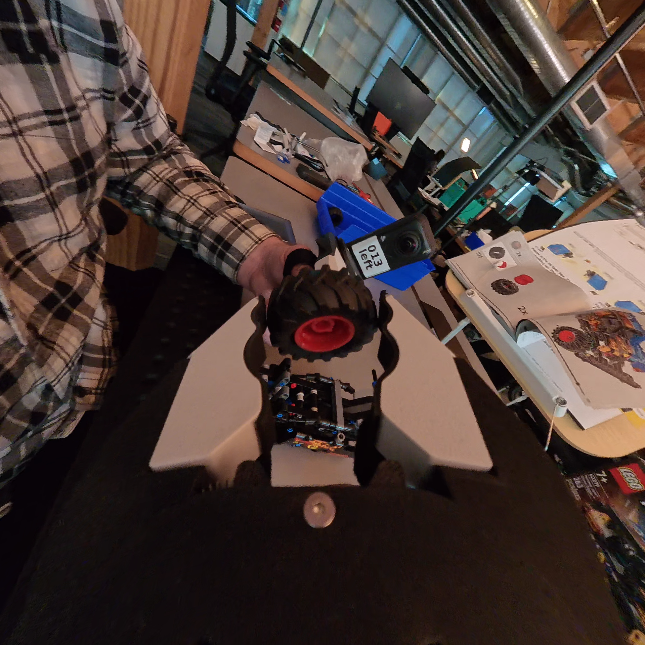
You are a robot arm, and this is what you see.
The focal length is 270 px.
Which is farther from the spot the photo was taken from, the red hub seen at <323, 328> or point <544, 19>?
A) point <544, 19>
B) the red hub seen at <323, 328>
A) point <544, 19>

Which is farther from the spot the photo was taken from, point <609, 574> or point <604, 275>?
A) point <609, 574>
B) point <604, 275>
B) point <604, 275>

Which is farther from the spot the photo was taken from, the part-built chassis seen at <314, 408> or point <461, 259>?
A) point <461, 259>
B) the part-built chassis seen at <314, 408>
A) point <461, 259>

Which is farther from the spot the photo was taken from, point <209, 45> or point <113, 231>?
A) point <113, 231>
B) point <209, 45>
B) point <209, 45>

